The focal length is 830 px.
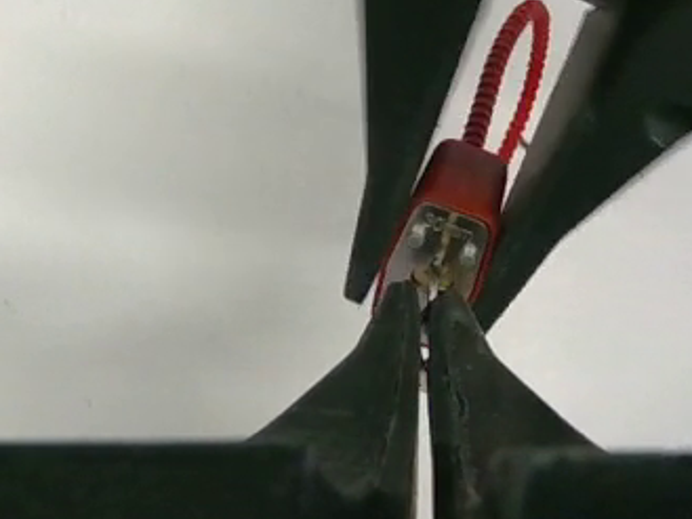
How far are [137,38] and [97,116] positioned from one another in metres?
0.035

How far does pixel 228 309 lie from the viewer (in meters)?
0.322

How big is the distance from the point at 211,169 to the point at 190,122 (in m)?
0.020

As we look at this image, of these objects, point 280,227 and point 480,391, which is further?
point 280,227

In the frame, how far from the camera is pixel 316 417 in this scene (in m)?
0.089

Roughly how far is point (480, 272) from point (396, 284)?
2.0 cm

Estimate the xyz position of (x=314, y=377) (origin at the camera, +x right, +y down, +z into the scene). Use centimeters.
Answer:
(-1.2, 4.6, 33.3)

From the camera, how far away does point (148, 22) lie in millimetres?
321

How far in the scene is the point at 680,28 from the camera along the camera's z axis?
97 mm

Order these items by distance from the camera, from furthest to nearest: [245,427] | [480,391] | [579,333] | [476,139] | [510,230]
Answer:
[579,333] > [245,427] > [476,139] > [510,230] > [480,391]

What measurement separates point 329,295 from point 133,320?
0.077 metres

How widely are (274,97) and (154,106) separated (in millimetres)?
48

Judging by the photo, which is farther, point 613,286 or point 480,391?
point 613,286

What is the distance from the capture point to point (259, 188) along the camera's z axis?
0.332m

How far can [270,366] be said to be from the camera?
0.326 metres

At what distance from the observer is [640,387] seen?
401mm

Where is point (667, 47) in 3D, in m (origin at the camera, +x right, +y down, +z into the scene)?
(0.042, -0.027, 0.101)

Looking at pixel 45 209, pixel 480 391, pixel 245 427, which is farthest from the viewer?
pixel 245 427

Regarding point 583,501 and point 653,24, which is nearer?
point 583,501

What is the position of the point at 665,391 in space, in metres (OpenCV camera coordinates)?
(0.162, 0.068, 0.408)

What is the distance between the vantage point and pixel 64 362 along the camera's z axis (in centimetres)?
29.7

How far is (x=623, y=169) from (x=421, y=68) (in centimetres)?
3.6

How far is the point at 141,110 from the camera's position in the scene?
0.316 metres
